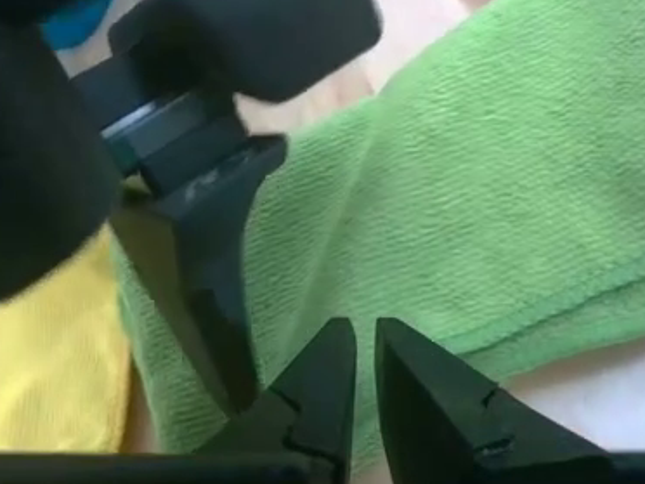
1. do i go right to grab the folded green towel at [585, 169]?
yes
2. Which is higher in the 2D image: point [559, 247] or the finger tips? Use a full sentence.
Point [559, 247] is higher in the 2D image.
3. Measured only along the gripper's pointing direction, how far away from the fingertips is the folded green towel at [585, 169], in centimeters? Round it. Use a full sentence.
Only counting the approach direction, the folded green towel at [585, 169] is forward of the fingertip plane by 5 centimeters.
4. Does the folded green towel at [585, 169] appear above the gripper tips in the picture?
Yes.
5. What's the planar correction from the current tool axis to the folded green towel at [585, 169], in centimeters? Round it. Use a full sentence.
Aligning the claw with the folded green towel at [585, 169] in the tool frame takes 6 centimeters right and 2 centimeters up.
